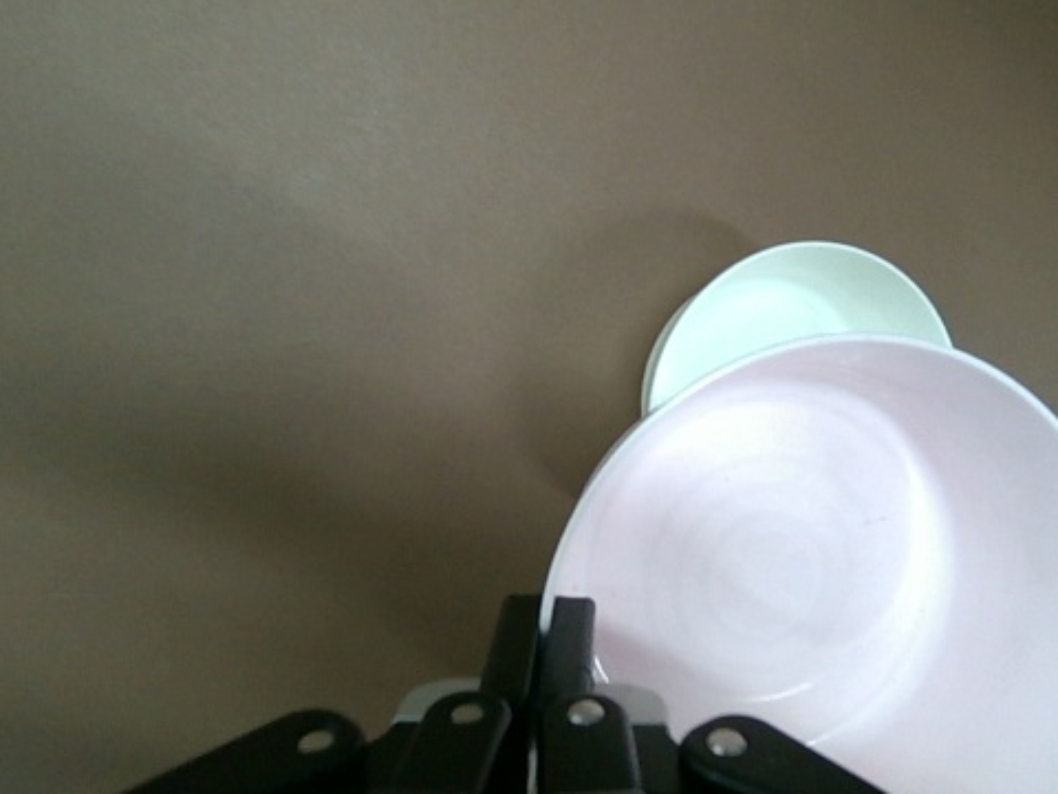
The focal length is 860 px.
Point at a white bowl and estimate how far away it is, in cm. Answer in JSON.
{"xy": [796, 298], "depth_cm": 32.2}
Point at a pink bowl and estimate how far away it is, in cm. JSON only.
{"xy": [858, 581], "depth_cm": 19.8}
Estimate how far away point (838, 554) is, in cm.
19.7
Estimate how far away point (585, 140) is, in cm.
31.1
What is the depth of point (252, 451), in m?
0.287
